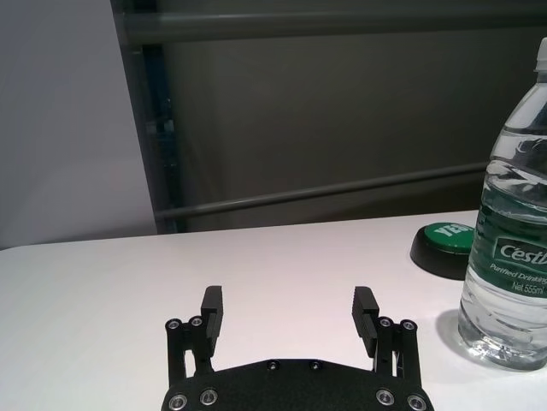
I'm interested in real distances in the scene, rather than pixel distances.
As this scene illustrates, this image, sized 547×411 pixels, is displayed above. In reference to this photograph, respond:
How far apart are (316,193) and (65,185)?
494mm

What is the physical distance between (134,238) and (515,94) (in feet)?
3.614

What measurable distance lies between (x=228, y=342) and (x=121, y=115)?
0.335 meters

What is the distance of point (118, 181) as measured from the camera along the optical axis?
1.585ft

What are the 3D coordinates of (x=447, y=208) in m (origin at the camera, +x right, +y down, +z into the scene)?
(0.568, 0.011, 1.071)

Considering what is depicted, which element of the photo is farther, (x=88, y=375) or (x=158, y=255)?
(x=158, y=255)

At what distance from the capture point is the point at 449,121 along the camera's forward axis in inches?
37.75

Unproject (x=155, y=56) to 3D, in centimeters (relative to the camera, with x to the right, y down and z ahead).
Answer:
(-26.5, -33.9, 76.4)

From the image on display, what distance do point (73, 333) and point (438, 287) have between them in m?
0.362

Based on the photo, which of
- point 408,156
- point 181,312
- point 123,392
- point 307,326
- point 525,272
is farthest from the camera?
point 408,156

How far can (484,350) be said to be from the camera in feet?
0.857

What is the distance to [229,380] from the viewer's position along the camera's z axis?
3.98 inches

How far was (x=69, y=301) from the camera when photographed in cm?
35.9

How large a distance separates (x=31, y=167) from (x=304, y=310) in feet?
1.360

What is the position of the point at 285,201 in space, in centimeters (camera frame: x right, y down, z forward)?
(3.5, -0.8, 78.0)

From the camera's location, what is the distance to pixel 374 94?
88.9 cm

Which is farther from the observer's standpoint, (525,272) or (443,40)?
(443,40)

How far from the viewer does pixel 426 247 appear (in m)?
0.371

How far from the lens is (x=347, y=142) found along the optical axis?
0.923 m

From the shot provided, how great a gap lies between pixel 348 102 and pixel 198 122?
1.288 ft

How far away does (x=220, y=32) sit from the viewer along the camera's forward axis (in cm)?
58.9

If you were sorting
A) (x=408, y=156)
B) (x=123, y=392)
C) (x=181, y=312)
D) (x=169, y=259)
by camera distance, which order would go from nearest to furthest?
(x=123, y=392) → (x=181, y=312) → (x=169, y=259) → (x=408, y=156)
